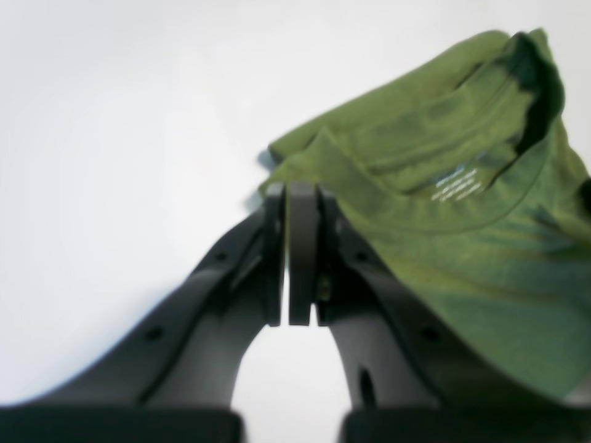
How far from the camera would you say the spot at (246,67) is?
201mm
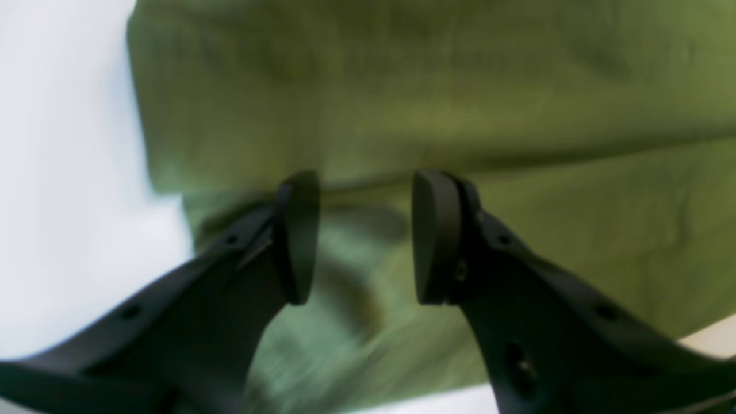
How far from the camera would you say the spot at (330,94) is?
129mm
